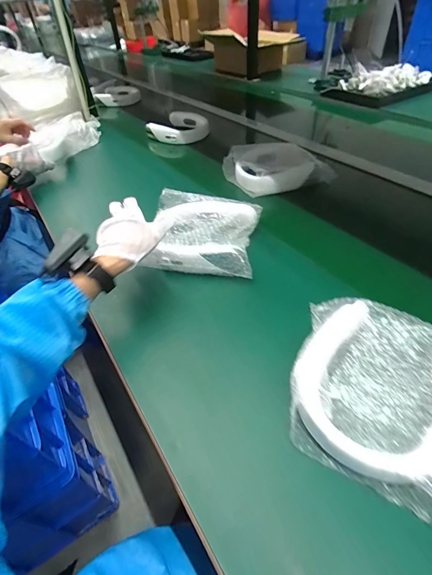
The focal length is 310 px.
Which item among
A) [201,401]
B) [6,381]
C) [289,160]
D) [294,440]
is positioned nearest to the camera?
[6,381]

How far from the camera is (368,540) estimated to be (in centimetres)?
50.0

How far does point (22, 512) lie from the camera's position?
0.656 metres

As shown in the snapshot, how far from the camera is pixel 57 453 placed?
27.18 inches

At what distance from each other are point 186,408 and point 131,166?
91.2 cm

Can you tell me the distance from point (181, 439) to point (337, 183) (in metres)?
0.823

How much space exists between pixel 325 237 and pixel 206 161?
64.2 centimetres

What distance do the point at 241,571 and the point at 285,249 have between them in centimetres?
59.8

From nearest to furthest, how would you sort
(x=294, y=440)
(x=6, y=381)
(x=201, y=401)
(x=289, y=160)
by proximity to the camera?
(x=6, y=381) < (x=294, y=440) < (x=201, y=401) < (x=289, y=160)

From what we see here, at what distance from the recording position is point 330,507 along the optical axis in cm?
55.0

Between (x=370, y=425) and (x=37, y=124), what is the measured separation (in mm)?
1297

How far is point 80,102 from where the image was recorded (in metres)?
1.204

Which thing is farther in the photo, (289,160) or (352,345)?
(289,160)

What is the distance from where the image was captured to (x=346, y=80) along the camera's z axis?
1.300 meters

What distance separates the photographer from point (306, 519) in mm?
554

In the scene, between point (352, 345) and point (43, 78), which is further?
point (43, 78)

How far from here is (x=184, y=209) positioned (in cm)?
66.4

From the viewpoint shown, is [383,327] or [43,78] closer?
[383,327]

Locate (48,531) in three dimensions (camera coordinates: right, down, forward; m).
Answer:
(-0.431, 0.632, 0.788)

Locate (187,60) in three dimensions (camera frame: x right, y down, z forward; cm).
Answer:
(-19.8, -158.0, 212.5)

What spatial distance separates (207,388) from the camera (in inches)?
26.49

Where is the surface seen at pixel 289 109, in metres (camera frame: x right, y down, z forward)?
(0.401, -0.964, 1.654)

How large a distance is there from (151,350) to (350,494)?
452 millimetres
